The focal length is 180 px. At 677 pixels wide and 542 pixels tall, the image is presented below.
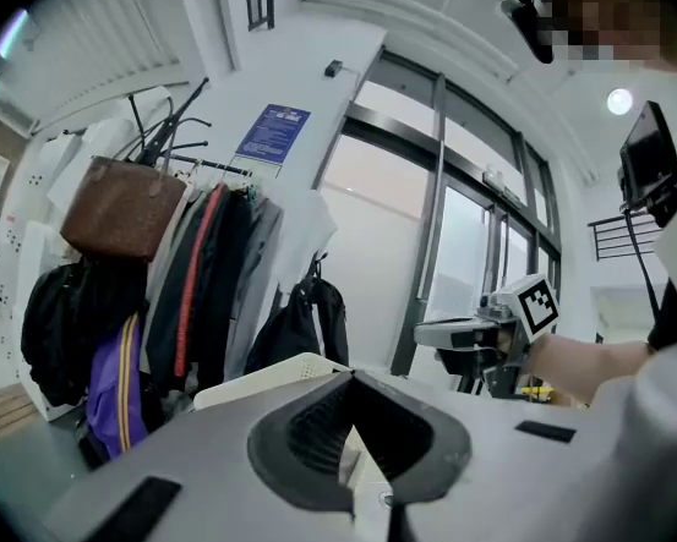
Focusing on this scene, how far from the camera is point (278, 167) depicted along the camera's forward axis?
90.6 centimetres

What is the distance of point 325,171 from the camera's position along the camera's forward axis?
1.29 meters

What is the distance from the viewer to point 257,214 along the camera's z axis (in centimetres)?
65.7

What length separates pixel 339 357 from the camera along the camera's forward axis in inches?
24.31

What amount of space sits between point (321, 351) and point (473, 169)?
82.56 inches

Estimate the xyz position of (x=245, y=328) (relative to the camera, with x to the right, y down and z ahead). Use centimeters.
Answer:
(-29.3, 17.7, 53.2)

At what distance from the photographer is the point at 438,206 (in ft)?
4.61

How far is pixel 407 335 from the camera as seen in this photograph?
124.4 centimetres

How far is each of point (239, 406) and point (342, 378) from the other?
0.05 m

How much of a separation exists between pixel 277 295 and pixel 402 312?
0.94 m

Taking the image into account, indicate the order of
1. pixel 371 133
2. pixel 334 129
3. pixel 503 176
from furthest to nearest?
1. pixel 503 176
2. pixel 371 133
3. pixel 334 129

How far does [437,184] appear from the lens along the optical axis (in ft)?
4.43

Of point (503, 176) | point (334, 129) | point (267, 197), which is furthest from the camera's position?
point (503, 176)

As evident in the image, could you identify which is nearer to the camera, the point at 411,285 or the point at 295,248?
the point at 295,248

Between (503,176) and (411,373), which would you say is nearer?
(411,373)

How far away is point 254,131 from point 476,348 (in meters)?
1.34

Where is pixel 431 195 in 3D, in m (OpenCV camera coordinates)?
(0.769, -0.647, 1.395)

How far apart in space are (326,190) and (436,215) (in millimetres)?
882

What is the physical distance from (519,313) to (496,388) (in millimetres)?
94

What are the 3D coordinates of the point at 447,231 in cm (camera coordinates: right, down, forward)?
(92.0, -34.5, 141.7)

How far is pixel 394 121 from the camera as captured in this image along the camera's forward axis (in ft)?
4.47

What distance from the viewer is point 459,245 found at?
1.43 meters

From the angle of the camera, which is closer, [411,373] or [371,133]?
[411,373]
